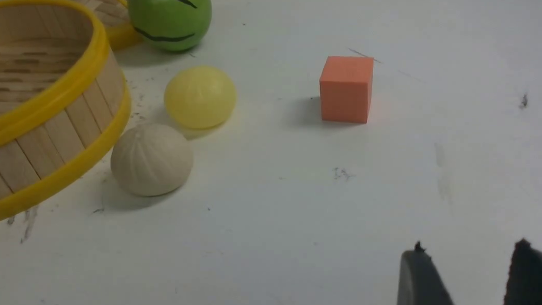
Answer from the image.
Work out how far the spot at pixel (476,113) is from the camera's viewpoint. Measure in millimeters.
340 mm

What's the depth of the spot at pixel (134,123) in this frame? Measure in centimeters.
38.0 cm

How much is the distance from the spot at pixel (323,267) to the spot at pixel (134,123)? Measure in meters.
0.204 m

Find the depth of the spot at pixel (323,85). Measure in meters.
0.334 m

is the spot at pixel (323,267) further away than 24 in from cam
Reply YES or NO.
NO

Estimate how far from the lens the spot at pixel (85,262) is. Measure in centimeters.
28.0 cm

